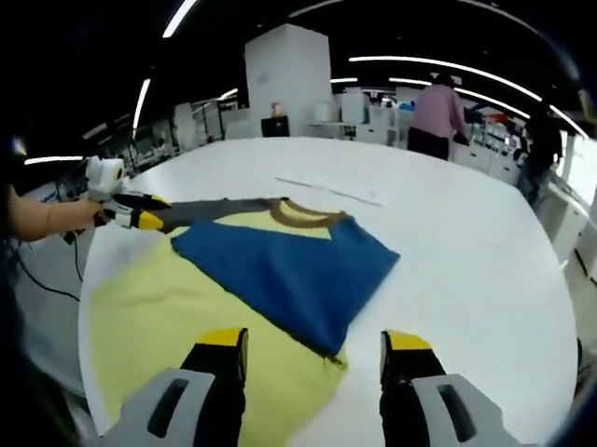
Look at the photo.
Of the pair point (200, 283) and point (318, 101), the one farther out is point (318, 101).
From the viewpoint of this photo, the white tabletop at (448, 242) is 9.4 inches away.
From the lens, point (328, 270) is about 8.3 inches away.
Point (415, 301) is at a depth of 6.8 inches.
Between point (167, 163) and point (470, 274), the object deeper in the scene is point (167, 163).
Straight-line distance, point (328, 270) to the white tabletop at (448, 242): 7.3 inches.
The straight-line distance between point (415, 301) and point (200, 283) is 9.5 inches.
